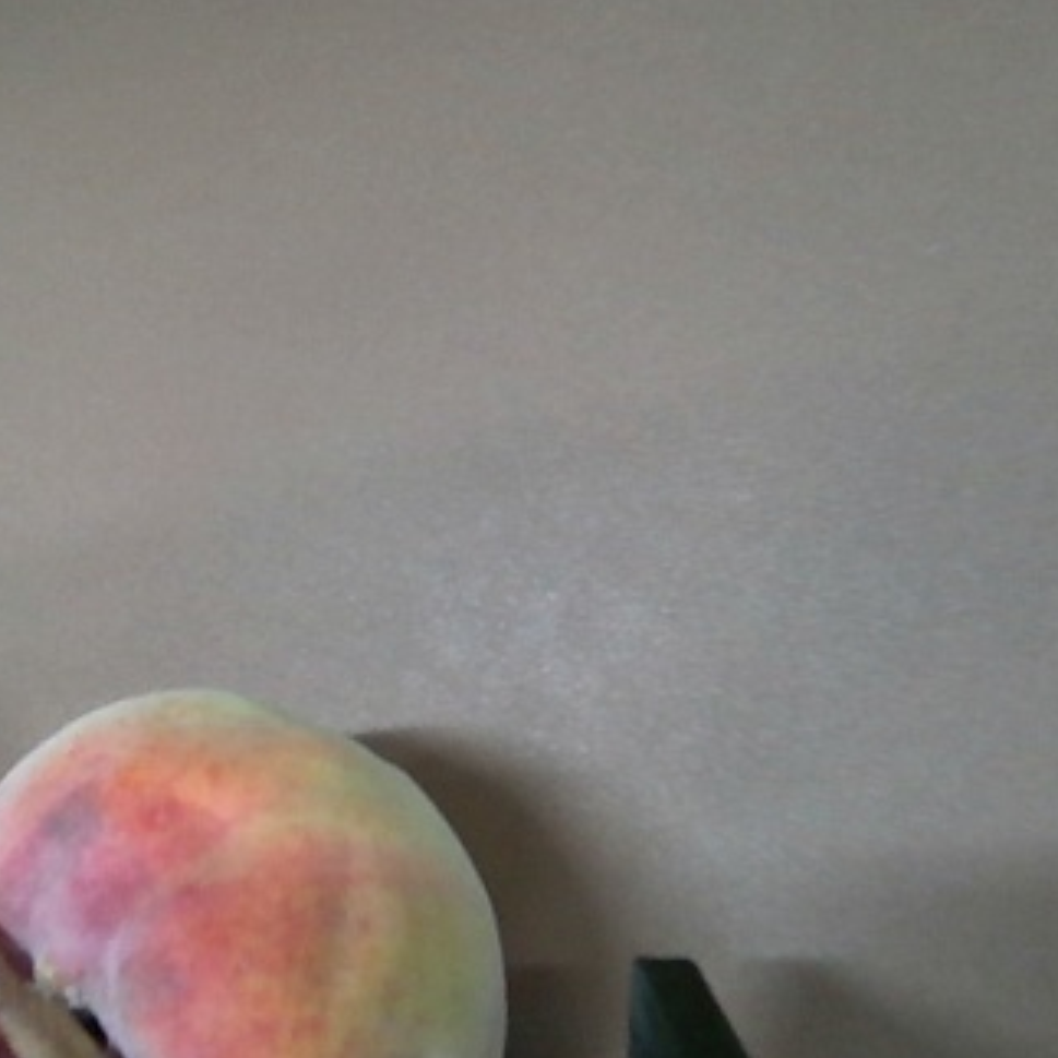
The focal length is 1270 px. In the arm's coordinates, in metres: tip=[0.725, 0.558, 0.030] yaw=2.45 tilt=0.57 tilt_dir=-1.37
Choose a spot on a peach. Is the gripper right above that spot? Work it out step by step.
Peach: at (201, 869)
Where the gripper would land: (268, 983)
Offset right in the picture ≈ 0.010 m, after correcting for the viewing angle (in raw pixels, the point is left of the landing spot)
Offset up in the picture ≈ 0.016 m
Picture right, in the arm's axes = (cos(yaw), sin(yaw)) = (cos(2.45), sin(2.45)) = (-0.770, 0.638)
Picture up, in the arm's axes = (-sin(yaw), cos(yaw)) = (-0.638, -0.770)
Move = offset right × picture right + offset up × picture up = 0.010 × (-0.770, 0.638) + 0.016 × (-0.638, -0.770) = (-0.018, -0.006) m
Target = tip + move = (0.725, 0.558) + (-0.018, -0.006) = (0.707, 0.552) m
Distance to move = √((-0.018)² + (-0.006)²) = 0.019 m
Lined up (within 0.02 m)? 0.019 < 0.02, so yes
